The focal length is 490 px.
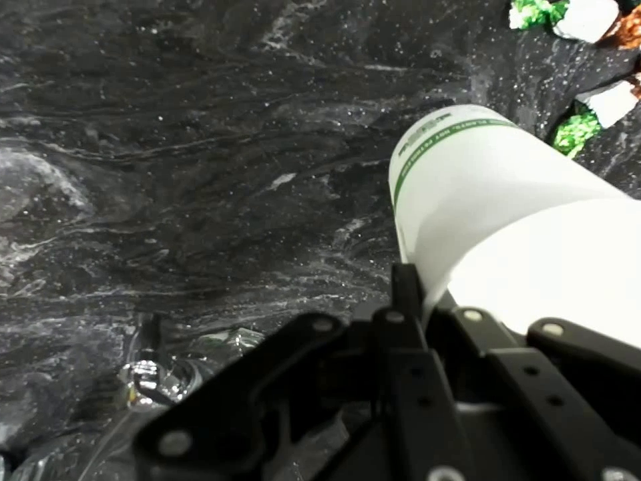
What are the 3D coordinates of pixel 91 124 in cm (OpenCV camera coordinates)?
(-12.5, -6.3, 26.8)

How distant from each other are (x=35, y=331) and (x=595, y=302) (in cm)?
38.0

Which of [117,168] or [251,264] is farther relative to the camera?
[251,264]

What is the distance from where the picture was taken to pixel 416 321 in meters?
0.127

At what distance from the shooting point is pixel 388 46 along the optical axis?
0.250m

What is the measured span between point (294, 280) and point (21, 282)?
0.628 feet

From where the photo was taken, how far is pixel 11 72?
0.807 feet

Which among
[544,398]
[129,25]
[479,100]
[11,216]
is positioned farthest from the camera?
[11,216]

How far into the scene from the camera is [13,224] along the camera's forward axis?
0.310 meters

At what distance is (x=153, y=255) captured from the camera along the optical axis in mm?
335

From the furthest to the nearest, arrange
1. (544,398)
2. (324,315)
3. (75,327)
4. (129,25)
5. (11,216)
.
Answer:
(75,327) → (11,216) → (129,25) → (324,315) → (544,398)

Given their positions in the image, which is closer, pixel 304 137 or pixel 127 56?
pixel 127 56

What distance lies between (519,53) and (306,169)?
0.430ft

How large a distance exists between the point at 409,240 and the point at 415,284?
2.8 centimetres

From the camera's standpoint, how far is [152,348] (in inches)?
12.41

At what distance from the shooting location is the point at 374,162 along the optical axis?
297mm

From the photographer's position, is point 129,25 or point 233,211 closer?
point 129,25

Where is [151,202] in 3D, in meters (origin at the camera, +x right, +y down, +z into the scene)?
(-0.105, -0.024, 0.305)

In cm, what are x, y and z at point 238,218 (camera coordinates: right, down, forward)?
(-5.4, -1.5, 31.8)

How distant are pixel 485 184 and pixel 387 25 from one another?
0.416 ft

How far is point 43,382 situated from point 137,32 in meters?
0.327

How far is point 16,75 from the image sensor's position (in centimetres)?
24.7

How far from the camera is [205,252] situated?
33.7 cm
